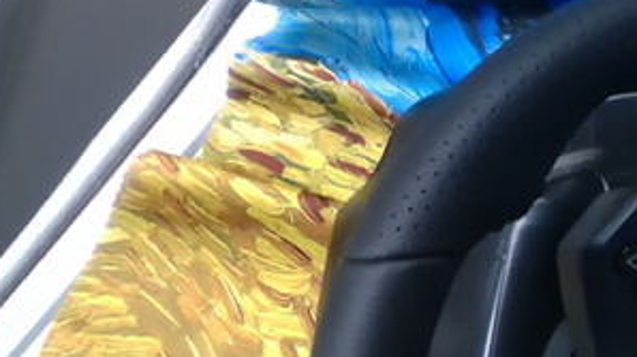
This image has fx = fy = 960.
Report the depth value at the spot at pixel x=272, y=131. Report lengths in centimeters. 57.3
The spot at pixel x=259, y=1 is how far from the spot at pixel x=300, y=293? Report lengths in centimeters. 17.4
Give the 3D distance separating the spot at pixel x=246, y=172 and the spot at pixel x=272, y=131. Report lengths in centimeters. 2.8
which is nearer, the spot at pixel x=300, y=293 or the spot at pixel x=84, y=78 spot at pixel x=300, y=293
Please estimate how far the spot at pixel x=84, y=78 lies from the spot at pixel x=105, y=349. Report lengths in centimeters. 35.2
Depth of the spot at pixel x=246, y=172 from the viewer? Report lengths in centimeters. 57.2
